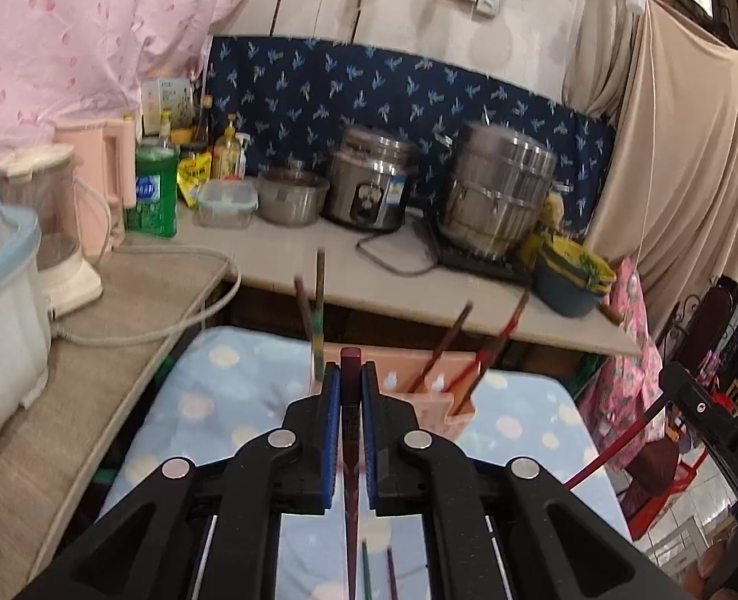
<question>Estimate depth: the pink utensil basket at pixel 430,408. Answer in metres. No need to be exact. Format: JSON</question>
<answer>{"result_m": 0.33}</answer>
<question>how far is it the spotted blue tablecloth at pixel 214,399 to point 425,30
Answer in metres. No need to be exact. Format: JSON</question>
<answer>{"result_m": 1.23}</answer>
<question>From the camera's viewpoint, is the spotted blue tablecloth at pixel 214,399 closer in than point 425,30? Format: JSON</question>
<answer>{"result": true}</answer>
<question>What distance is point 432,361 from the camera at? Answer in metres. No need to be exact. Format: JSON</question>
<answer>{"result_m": 0.37}</answer>
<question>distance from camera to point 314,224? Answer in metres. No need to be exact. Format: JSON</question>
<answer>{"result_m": 0.90}</answer>
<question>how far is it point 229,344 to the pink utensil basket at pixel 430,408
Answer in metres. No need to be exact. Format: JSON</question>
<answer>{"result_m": 0.34}</answer>
